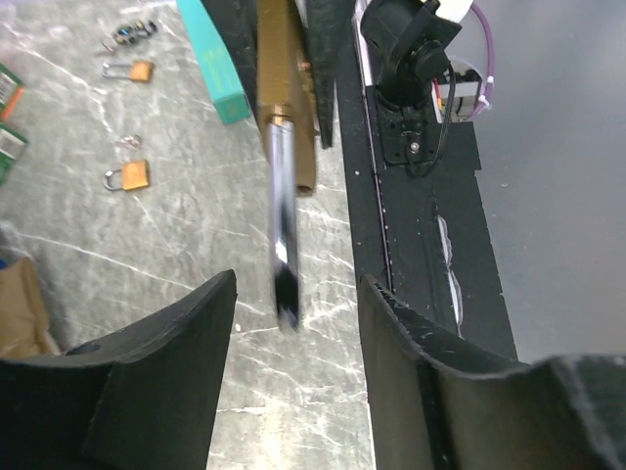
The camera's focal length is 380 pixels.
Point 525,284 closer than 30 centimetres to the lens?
nope
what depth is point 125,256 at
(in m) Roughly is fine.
I'd say 0.45 metres.
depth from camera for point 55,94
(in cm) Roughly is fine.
Close to 53 centimetres.
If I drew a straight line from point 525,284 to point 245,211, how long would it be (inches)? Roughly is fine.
It's about 13 inches.
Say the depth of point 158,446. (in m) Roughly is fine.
Roughly 0.08 metres from the viewpoint.
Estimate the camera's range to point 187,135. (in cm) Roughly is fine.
The depth is 50 centimetres.
